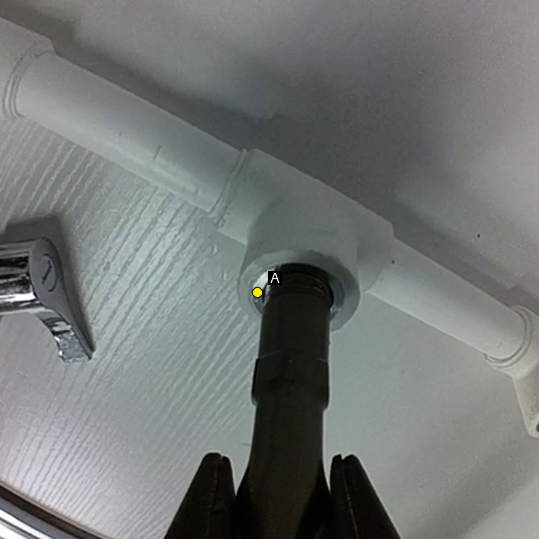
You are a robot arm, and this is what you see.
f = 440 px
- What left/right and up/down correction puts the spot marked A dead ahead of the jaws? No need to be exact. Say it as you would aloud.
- fourteen millimetres to the left, then seventeen millimetres up
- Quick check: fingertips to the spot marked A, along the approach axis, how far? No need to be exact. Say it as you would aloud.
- fifty-four millimetres
